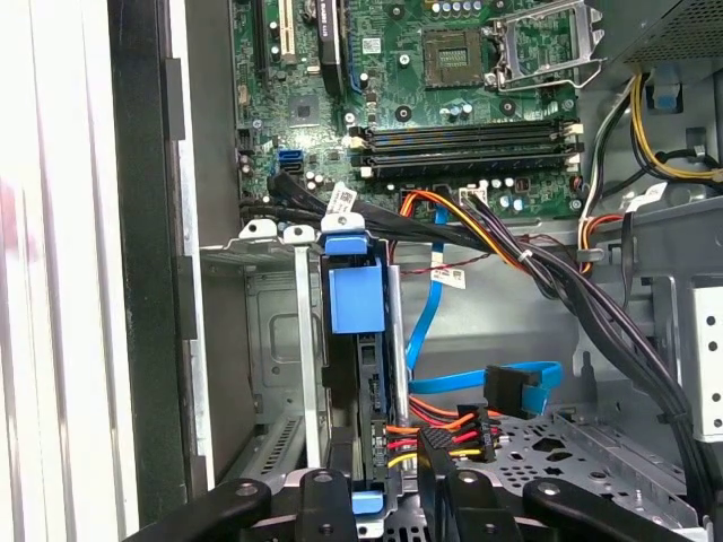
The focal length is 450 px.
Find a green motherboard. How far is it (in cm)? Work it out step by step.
Pixel: (410, 96)
Opposite edges: (237, 108), (576, 108)
Size in pixels = 576 - 237 = 339 px
Actual size ≈ 24.5 cm
Depth = focal length * actual size / size in pixels = 450 * 24.5 / 339 = 32.5 cm
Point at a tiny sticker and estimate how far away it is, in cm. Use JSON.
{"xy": [369, 44], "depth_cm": 32.4}
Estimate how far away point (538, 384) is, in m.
0.199
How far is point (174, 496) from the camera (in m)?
0.164
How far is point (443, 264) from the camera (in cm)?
27.4
